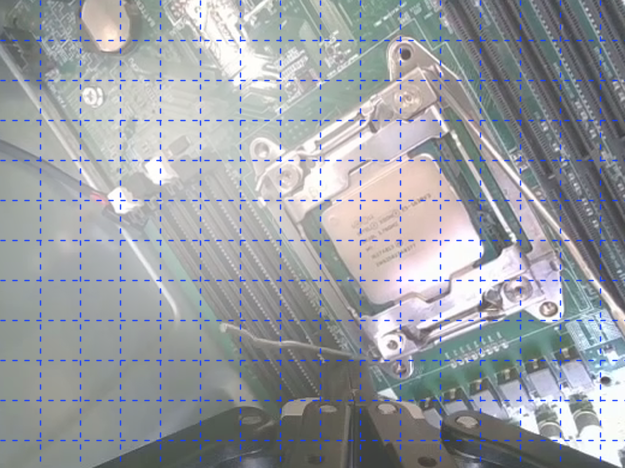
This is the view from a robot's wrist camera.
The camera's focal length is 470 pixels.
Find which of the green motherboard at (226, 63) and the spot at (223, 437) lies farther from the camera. The green motherboard at (226, 63).
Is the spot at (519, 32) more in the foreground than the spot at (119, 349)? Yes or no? yes
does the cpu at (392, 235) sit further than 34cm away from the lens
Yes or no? no
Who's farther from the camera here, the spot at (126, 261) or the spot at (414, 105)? The spot at (126, 261) is the more distant one.
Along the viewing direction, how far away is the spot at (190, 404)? Looks like 17.3cm.
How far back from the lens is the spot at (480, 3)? Roughly 13.3cm.
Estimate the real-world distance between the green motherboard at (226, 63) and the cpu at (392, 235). roughly 8.0cm
